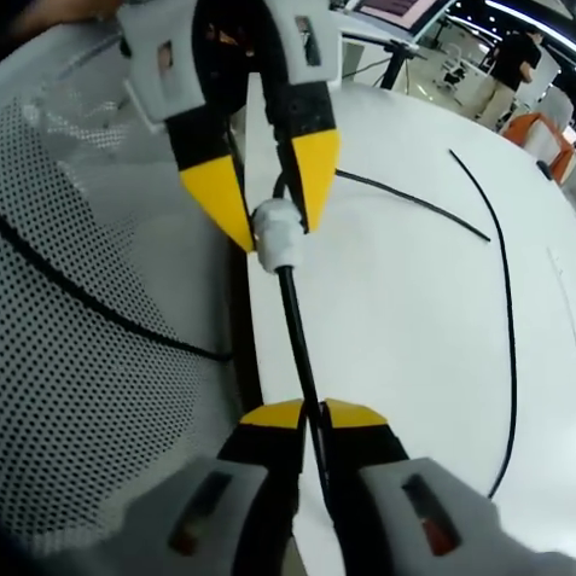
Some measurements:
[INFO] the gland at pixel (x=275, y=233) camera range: 100mm
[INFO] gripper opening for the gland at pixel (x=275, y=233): 20mm
